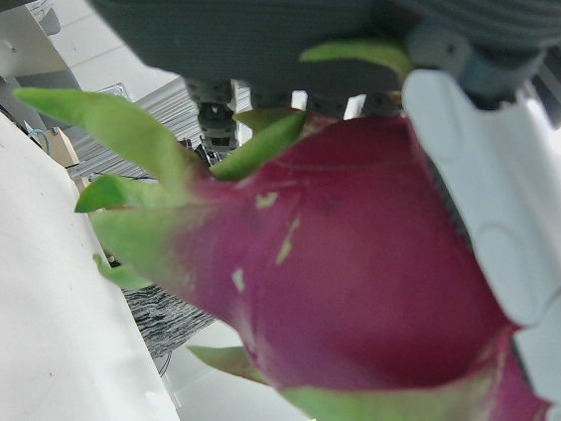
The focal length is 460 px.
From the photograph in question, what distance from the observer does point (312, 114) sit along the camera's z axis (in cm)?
11.8

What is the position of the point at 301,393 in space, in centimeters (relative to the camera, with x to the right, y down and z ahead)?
(0.5, 4.0, 10.2)

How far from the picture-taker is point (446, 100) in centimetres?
7.4

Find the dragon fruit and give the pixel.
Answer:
(351,266)

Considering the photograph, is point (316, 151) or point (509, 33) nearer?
point (509, 33)

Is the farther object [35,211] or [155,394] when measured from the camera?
[155,394]

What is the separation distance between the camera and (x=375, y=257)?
0.093 m

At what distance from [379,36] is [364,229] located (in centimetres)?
3.8

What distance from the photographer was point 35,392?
1.841 feet

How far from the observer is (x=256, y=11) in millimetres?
79

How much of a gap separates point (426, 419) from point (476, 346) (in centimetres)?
1.7

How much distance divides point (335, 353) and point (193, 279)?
4.1 centimetres

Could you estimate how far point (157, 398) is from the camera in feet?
3.546

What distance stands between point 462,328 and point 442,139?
38mm

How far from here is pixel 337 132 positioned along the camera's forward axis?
0.366 feet

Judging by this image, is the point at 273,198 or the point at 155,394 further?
the point at 155,394

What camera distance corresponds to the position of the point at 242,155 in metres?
0.124

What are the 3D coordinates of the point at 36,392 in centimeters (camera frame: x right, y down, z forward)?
(-30.1, 22.5, 56.4)
